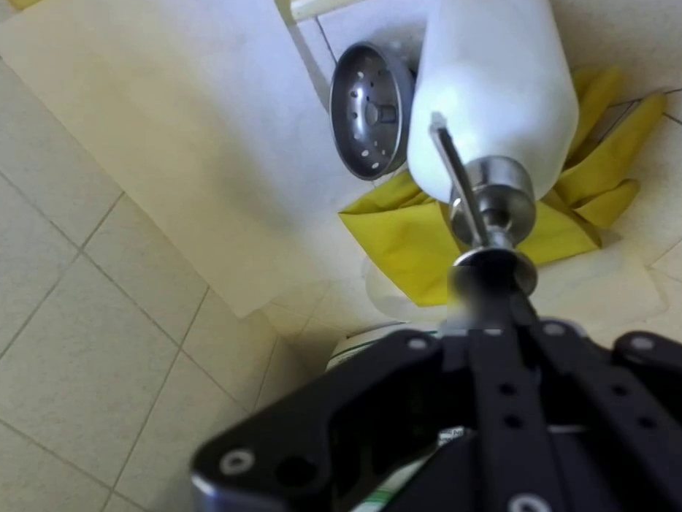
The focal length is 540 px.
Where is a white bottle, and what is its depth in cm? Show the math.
Position in the image: (493, 72)
Opposite edges: (415, 94), (575, 94)
Size in pixels = 575 - 415 = 160 px
Real size: about 6.7 cm
Distance = focal length * real size / size in pixels = 540 * 6.7 / 160 = 22.6 cm
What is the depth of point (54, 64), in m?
0.334
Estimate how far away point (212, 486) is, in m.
0.080
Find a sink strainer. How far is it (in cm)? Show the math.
Position in the image: (374, 79)
Opposite edges: (361, 178), (378, 48)
Size in pixels = sqrt((378 - 361)^2 + (178 - 48)^2) = 131 px
Real size: about 8.0 cm
Distance = focal length * real size / size in pixels = 540 * 8.0 / 131 = 33.0 cm
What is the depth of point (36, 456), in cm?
30.0
